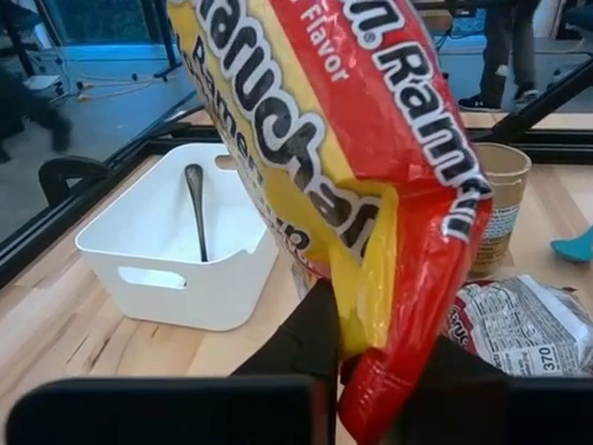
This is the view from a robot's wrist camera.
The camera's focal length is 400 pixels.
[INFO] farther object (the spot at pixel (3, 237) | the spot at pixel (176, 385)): the spot at pixel (3, 237)
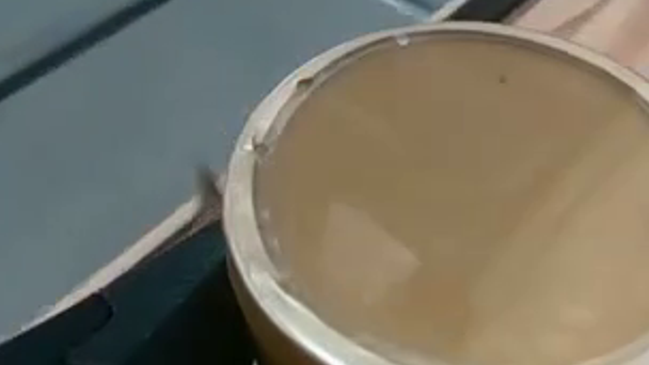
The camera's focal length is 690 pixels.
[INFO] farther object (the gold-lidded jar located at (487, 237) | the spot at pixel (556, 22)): the spot at pixel (556, 22)
